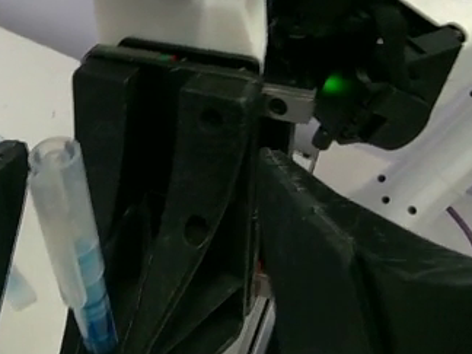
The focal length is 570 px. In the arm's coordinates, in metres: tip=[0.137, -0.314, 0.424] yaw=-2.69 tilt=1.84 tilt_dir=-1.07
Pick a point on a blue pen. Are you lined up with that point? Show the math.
Blue pen: at (60, 191)
Spot straight below the gripper: (114, 282)
Error right in the picture: about -0.017 m
Error up in the picture: about -0.023 m, ignoring height (the point only appears above the landing spot because of the viewpoint)
Picture right, in the arm's axes = (cos(yaw), sin(yaw)) = (cos(-2.69), sin(-2.69)) = (-0.900, -0.436)
Picture up, in the arm's axes = (-sin(yaw), cos(yaw)) = (0.436, -0.900)
Move = error right * picture right + error up * picture up = -0.017 * (-0.900, -0.436) + (-0.023) * (0.436, -0.900) = (0.005, 0.028) m
Goal = tip + move = (0.137, -0.314) + (0.005, 0.028) = (0.142, -0.286) m
Length of the move = sqrt(0.005^2 + 0.028^2) = 0.028 m
Lined up (within 0.02 m)? 0.028 >= 0.02, so no
